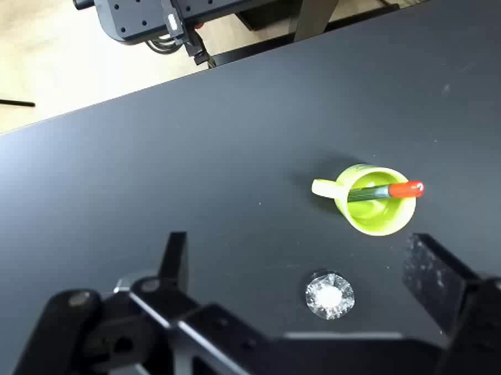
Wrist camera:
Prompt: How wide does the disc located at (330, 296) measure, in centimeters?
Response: Something like 7.3 cm.

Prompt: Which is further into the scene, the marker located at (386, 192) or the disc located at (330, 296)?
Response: The disc, by depth.

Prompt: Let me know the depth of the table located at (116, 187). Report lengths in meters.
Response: That's 0.645 m.

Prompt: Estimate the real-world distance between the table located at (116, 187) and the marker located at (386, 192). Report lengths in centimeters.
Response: They're about 40.0 cm apart.

